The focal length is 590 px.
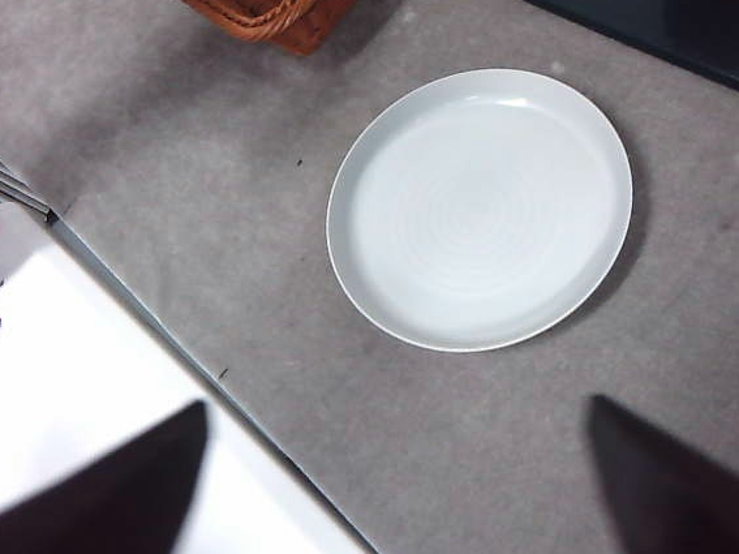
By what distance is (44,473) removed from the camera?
415 millimetres

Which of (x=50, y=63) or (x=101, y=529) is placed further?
(x=50, y=63)

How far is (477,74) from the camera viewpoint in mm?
376

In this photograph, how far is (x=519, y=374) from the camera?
324 millimetres

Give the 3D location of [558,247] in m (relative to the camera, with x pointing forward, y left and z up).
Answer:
(0.335, -0.109, 0.017)

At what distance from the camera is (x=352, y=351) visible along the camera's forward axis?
366 mm

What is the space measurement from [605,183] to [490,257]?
3.06 inches

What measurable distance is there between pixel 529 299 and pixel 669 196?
0.10m

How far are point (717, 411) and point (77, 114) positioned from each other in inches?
21.35

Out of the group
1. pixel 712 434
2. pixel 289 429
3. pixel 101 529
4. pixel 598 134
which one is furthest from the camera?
pixel 289 429

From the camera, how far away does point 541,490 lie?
0.30 metres

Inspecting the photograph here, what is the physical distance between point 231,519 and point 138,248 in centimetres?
21.6

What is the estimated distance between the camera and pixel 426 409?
33.7cm

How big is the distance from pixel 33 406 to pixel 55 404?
0.02 metres

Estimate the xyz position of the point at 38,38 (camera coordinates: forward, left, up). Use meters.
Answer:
(0.599, 0.328, 0.237)

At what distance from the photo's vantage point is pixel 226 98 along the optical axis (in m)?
0.48

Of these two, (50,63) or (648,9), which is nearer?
(648,9)

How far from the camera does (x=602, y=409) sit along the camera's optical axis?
11.1 centimetres

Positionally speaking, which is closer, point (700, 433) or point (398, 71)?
point (700, 433)

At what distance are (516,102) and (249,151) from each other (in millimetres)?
201

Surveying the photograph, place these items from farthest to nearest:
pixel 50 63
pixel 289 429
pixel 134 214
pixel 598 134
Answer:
pixel 50 63 > pixel 134 214 > pixel 289 429 > pixel 598 134

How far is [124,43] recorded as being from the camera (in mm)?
547

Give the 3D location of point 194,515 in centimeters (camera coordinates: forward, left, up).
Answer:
(36.5, 10.6, -14.5)
